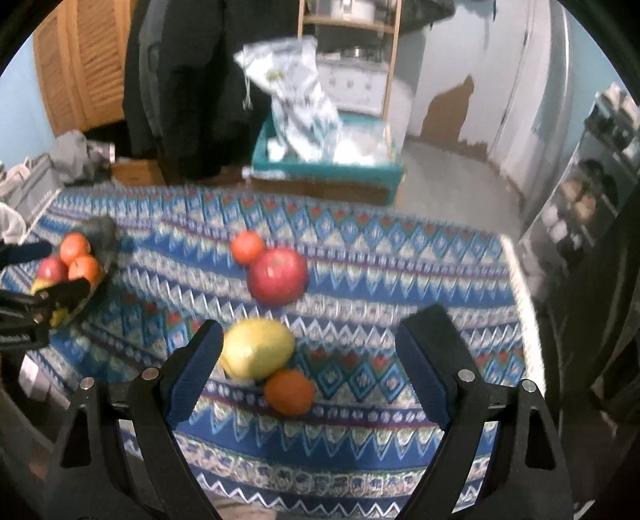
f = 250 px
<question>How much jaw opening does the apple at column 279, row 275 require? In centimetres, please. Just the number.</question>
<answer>7</answer>
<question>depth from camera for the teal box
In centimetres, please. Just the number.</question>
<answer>52</answer>
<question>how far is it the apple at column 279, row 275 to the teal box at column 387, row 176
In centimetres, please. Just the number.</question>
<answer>39</answer>
